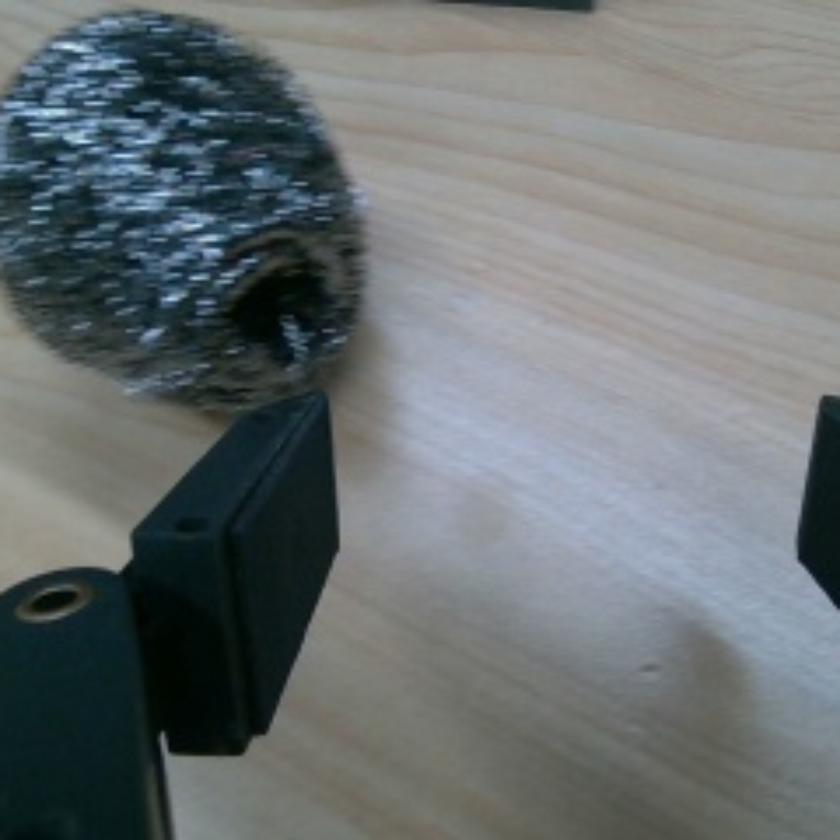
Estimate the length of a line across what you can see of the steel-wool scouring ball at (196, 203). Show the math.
Real size ~ 5.3 cm
Edges: (11, 296), (327, 138)
Apparent size = sqrt((327 - 11)**2 + (296 - 138)**2) = 353 px
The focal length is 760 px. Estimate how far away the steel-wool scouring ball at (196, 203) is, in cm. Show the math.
Depth = focal length * real size / apparent size = 760 * 5.3 / 353 = 11.4 cm
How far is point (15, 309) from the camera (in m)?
0.113
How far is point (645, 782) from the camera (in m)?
0.109
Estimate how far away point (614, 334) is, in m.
0.150
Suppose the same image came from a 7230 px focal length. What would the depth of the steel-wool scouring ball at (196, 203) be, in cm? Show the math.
Depth = focal length * real size / apparent size = 7230 * 5.3 / 353 = 108.6 cm
